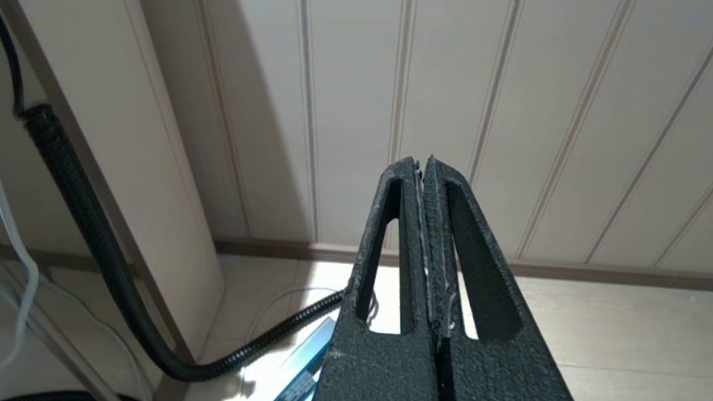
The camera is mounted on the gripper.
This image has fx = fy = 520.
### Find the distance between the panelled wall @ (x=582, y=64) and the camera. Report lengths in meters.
0.608 m

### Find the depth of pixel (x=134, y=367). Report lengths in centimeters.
85.4 cm

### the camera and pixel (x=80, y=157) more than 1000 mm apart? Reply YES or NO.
NO

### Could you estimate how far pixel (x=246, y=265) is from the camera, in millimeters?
990 mm

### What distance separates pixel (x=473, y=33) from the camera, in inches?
23.6 in

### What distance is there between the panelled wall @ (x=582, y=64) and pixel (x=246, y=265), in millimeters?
674 mm

